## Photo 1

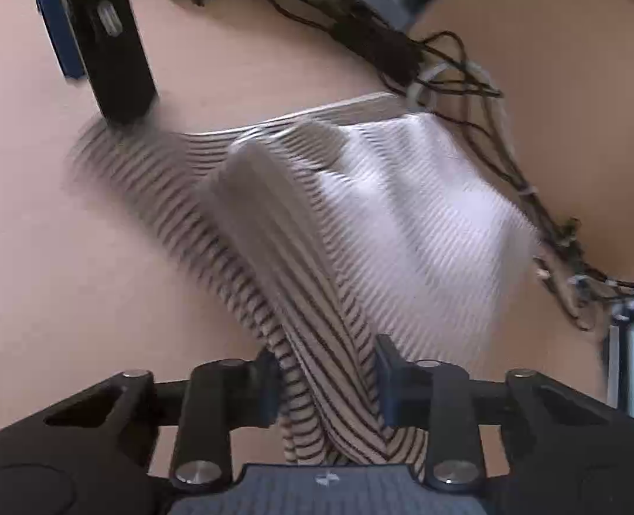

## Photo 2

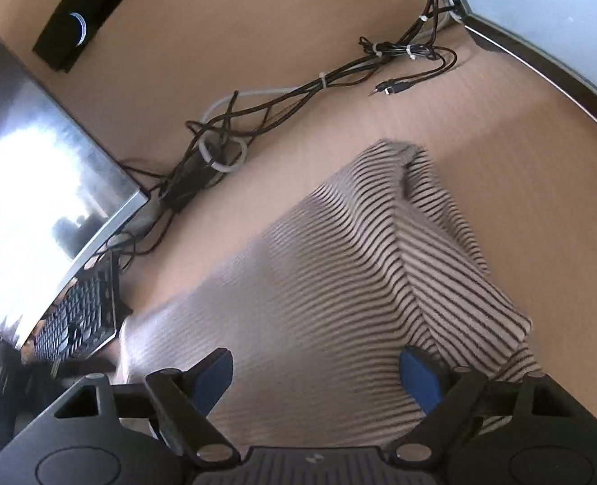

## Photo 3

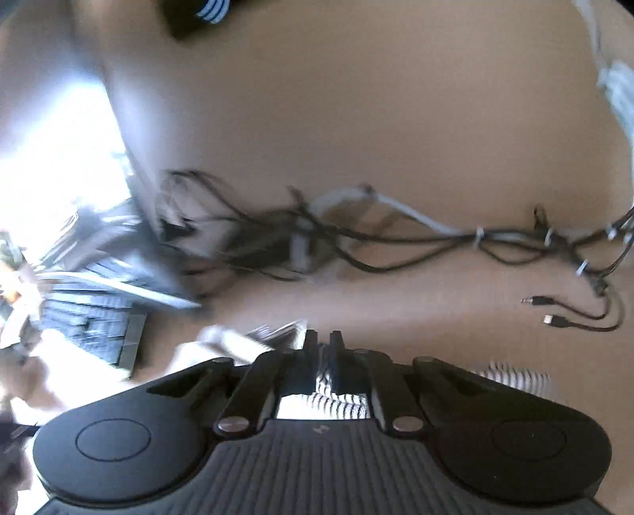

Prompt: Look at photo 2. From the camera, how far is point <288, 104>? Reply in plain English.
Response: The distance between the lens and point <288, 104> is 41.0 centimetres.

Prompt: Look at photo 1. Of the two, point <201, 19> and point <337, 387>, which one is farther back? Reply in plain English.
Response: Of point <201, 19> and point <337, 387>, the one with the larger depth is point <201, 19>.

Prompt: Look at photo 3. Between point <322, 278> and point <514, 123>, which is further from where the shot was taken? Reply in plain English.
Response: Comparing how far point <514, 123> and point <322, 278> are from the camera, the farther is point <322, 278>.

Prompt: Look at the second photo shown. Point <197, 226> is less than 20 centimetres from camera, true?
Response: No.

